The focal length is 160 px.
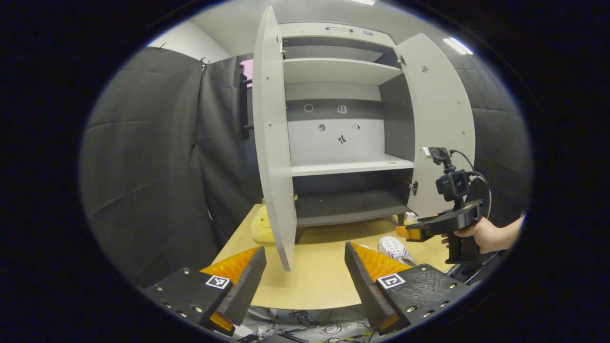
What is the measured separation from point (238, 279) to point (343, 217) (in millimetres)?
490

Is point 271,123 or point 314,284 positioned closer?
point 271,123

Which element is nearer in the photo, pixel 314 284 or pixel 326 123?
pixel 314 284

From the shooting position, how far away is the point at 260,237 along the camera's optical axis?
21.68 inches

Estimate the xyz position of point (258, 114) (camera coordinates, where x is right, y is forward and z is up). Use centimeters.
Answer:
(-6.3, 19.0, 9.3)

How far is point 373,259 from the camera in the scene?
0.327ft

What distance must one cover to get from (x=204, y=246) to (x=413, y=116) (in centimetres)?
142.5

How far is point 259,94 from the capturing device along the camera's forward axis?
7.13 inches

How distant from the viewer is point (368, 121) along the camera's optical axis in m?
0.64

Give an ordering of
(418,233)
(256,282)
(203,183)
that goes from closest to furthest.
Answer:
(256,282), (418,233), (203,183)

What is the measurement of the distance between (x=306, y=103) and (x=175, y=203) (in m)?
0.96

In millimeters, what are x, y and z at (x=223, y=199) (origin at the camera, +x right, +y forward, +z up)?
(-505, 848, -188)

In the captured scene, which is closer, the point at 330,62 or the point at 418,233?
the point at 418,233

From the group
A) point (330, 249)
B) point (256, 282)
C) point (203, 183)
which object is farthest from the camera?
point (203, 183)

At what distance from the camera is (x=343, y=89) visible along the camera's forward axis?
60.0cm

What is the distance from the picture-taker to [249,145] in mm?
787

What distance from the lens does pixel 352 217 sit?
51.1 cm

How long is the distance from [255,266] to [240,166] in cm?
78.7

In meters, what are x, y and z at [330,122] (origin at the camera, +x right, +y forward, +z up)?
(0.114, 0.635, 0.256)

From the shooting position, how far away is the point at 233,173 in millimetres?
816

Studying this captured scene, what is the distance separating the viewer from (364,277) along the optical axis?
0.08 meters

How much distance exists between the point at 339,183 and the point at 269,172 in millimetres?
555

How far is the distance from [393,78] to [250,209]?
1.11 m
